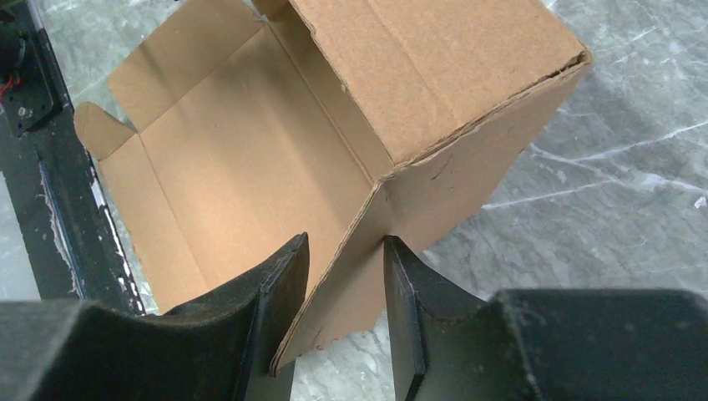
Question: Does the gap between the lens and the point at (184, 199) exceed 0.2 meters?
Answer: yes

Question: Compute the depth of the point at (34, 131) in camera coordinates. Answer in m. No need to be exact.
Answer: About 0.42 meters.

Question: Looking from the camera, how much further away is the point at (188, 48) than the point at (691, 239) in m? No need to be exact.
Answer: Estimated 0.10 meters.

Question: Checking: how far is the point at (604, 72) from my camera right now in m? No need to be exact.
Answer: Maybe 0.26 meters.

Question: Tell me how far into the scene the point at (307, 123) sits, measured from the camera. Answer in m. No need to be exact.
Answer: Around 0.32 meters.

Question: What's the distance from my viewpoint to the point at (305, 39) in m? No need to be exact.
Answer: Estimated at 0.33 meters.

